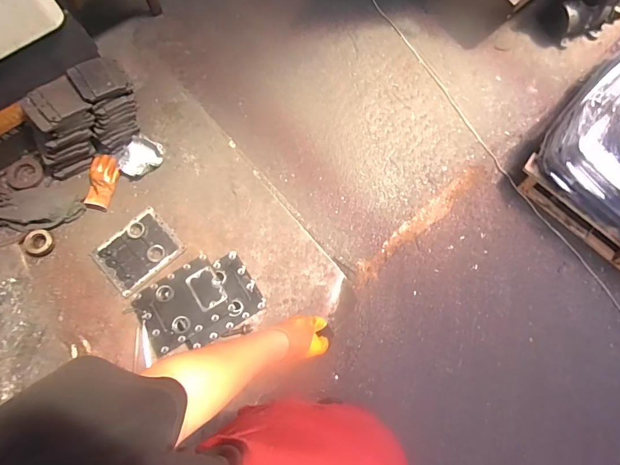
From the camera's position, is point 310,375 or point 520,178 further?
point 520,178

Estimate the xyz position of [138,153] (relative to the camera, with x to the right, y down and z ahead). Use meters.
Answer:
(-0.616, -0.287, 1.455)

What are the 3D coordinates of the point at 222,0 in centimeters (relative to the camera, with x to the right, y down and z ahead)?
(-43.7, -117.3, 199.8)

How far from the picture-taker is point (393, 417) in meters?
1.408

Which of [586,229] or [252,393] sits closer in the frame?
[252,393]

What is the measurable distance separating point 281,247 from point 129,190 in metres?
0.600

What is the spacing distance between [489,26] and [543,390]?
1.776m

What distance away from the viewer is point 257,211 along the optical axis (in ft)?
4.660

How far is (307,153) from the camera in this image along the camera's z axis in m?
1.732

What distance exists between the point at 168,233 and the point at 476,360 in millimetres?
1248

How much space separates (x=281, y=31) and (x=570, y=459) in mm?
2204

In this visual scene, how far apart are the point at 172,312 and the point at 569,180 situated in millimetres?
1563

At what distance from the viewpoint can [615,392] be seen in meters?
1.383

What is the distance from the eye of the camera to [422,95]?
1814mm

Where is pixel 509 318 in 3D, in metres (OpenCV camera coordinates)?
(0.814, 0.351, 1.506)

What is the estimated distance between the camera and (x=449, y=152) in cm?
173.3

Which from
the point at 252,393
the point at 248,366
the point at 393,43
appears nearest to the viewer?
the point at 248,366

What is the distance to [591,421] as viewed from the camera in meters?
1.354

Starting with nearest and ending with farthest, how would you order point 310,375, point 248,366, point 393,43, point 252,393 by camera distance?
point 248,366, point 252,393, point 310,375, point 393,43

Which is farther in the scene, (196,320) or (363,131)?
(363,131)

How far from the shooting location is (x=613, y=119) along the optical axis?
132.4 cm

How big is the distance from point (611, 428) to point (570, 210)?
848mm

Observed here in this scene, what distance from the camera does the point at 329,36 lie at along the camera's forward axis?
188.9 centimetres
